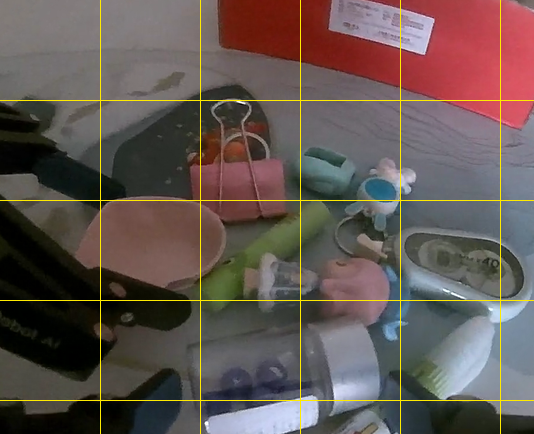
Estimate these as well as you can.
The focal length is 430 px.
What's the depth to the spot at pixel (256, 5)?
0.341 m.
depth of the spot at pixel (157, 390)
0.104 m.
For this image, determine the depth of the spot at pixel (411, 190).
0.265 m.
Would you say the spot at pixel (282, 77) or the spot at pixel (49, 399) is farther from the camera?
The spot at pixel (282, 77).
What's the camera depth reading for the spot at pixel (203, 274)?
0.194 m.
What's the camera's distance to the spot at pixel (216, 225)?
0.209 m.
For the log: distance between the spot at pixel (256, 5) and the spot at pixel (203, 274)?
0.254 m.
